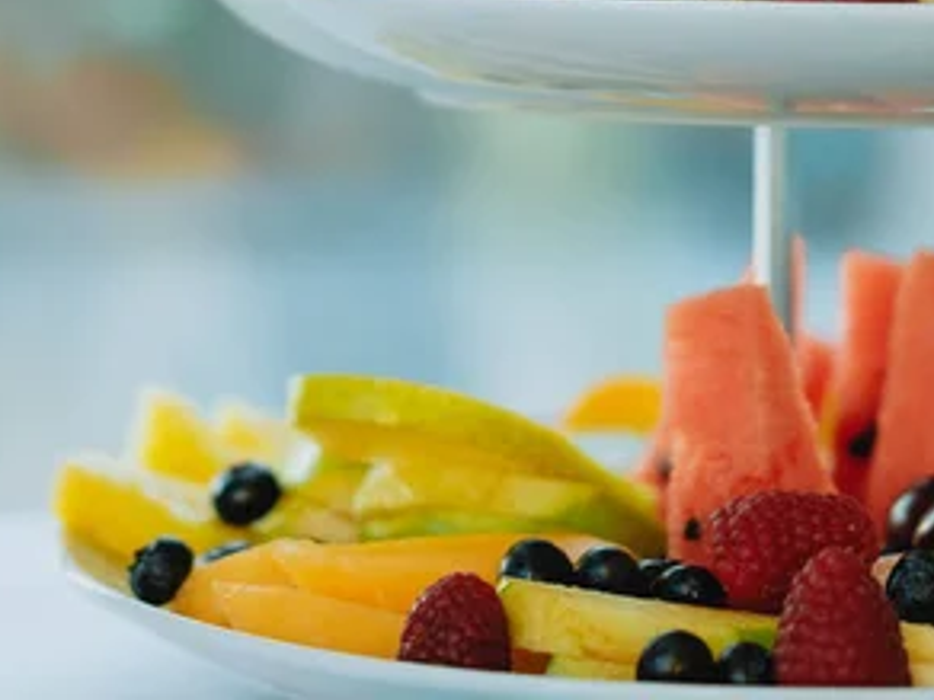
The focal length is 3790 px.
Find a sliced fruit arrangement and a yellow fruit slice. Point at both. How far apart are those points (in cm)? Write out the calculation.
Sliced fruit arrangement: at (766, 522), depth ≈ 63.3 cm
Yellow fruit slice: at (462, 442), depth ≈ 69.8 cm
Gap in the image plane ≈ 5.2 cm
Depth gap = 69.8 - 63.3 = 6.5 cm
Distance = √(gap in the image plane² + depth gap²) = √(5.2² + 6.5²) = 8.3 cm
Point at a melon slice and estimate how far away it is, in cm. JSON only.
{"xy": [734, 410], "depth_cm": 68.8}
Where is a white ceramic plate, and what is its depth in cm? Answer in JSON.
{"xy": [775, 52], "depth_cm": 60.3}
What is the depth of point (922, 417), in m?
0.73
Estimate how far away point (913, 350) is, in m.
0.73
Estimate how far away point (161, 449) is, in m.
0.76
